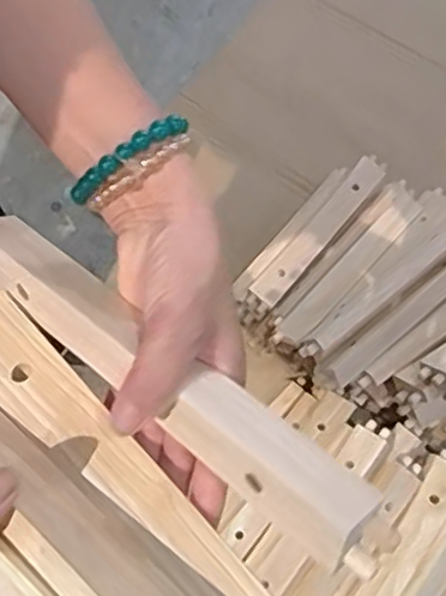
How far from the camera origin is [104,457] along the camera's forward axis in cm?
34.8

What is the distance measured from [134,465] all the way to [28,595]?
7.6cm

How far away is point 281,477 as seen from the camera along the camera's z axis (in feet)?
0.943

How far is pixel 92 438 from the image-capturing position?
0.351 m

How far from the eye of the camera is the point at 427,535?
2.576 feet

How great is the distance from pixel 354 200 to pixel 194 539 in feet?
2.302

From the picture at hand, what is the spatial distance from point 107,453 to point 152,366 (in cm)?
7.3

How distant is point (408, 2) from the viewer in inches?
44.34

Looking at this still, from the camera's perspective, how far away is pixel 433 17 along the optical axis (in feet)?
3.642

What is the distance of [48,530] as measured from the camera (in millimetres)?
305

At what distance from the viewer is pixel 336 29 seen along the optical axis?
113.6 cm

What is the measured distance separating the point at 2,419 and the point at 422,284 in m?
0.609

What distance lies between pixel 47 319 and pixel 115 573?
134 millimetres

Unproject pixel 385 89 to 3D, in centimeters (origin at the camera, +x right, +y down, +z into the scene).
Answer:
(24.4, -31.3, 108.7)

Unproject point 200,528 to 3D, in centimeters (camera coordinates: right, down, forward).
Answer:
(-1.1, 11.0, 33.6)

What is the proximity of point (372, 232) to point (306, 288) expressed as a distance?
4.44 inches

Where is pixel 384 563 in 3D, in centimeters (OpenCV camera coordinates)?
(17.5, 28.9, 77.5)

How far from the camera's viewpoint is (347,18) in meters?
1.136
